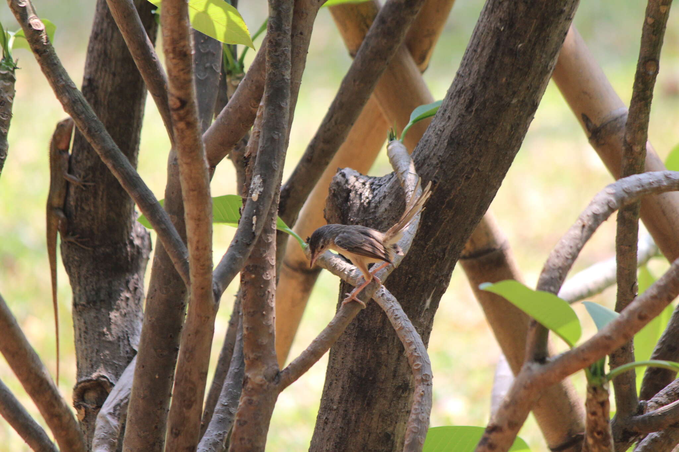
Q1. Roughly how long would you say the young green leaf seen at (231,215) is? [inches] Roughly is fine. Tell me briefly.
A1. At full length, the young green leaf seen at (231,215) measures close to 4 inches.

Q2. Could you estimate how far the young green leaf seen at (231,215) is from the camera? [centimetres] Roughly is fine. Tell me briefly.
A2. The range from the camera to the young green leaf seen at (231,215) is 57 centimetres.

